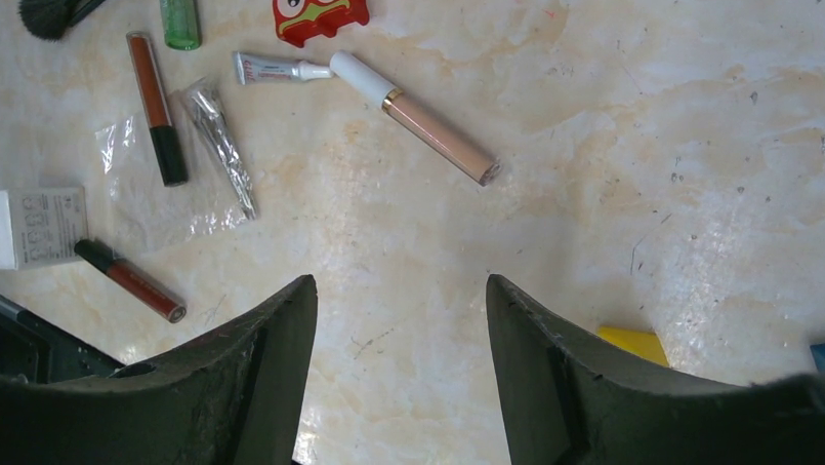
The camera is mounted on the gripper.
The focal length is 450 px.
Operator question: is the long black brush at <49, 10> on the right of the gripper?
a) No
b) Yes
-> a) No
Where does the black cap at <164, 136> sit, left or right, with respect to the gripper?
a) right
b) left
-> b) left
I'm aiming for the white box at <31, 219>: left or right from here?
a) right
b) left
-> b) left
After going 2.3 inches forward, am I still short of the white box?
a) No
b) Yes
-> b) Yes
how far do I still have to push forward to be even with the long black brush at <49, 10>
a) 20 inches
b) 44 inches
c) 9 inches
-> c) 9 inches
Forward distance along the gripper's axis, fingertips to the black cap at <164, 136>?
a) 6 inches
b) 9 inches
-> a) 6 inches
